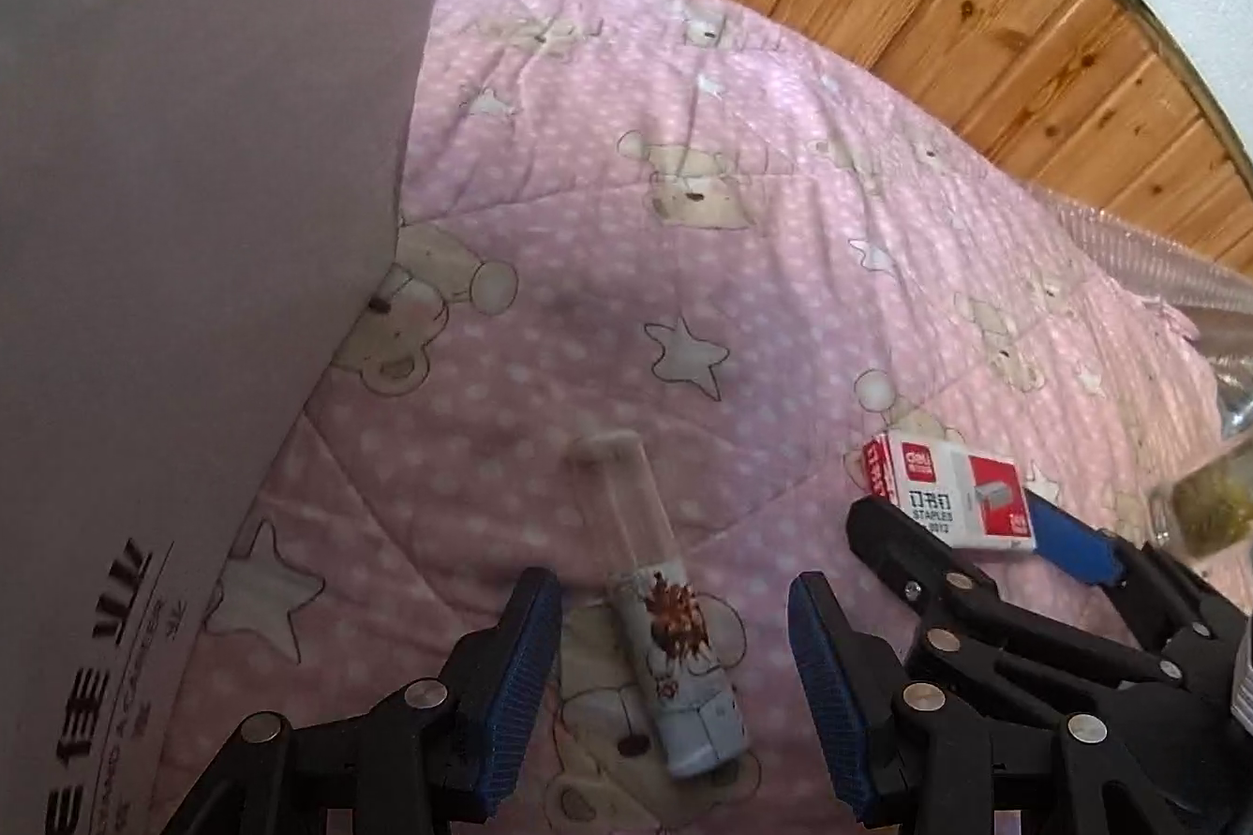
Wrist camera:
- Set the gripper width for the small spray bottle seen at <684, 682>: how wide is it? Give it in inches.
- Around 0.7in
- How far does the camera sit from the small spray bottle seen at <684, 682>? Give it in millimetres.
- Around 114mm
